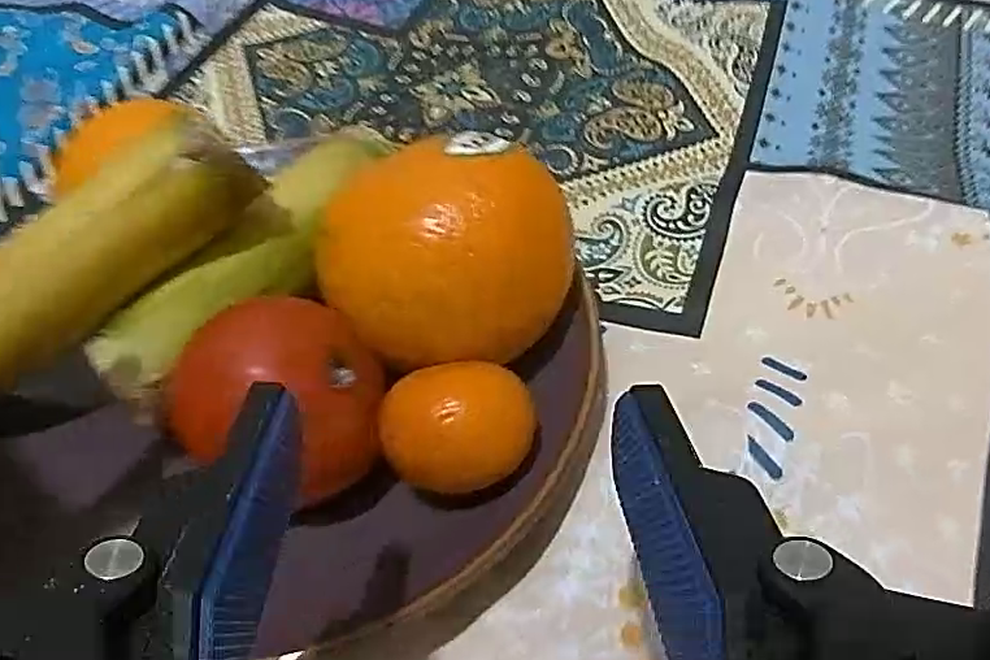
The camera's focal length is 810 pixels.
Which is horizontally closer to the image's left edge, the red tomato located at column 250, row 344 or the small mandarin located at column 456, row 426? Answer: The red tomato.
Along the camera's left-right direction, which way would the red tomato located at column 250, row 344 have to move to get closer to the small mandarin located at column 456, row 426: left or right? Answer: Right.
